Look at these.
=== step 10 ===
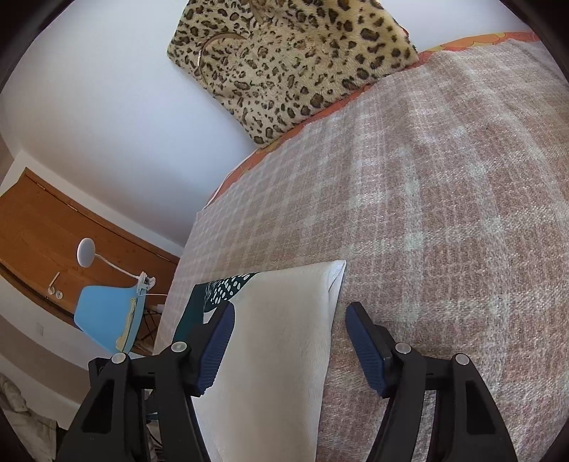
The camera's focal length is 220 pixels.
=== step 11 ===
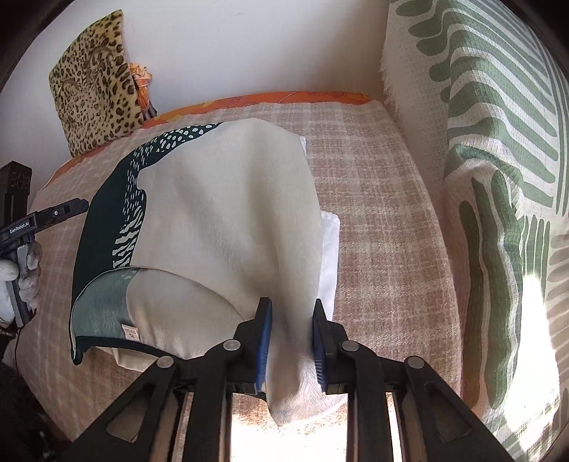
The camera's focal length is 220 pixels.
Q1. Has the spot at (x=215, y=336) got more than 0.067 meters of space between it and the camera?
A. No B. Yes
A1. B. Yes

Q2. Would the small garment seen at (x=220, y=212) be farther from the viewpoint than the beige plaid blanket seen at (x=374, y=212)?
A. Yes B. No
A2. B. No

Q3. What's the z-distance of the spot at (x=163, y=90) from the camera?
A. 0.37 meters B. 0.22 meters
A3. A. 0.37 meters

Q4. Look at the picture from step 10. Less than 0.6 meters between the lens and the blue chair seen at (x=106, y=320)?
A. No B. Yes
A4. A. No

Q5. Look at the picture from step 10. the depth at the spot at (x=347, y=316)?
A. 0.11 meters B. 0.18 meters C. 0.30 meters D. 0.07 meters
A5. A. 0.11 meters

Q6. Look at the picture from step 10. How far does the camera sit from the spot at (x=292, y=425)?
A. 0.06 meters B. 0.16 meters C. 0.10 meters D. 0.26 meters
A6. C. 0.10 meters

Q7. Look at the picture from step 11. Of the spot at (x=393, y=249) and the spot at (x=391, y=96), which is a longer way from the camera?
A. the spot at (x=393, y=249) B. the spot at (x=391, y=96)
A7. B. the spot at (x=391, y=96)

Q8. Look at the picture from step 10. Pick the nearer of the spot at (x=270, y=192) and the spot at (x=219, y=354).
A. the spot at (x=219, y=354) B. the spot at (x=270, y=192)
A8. A. the spot at (x=219, y=354)

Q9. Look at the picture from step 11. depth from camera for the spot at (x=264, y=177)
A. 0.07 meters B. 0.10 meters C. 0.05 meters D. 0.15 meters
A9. D. 0.15 meters

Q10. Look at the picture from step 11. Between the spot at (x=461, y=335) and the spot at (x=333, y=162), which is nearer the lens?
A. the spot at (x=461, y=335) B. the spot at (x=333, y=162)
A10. A. the spot at (x=461, y=335)

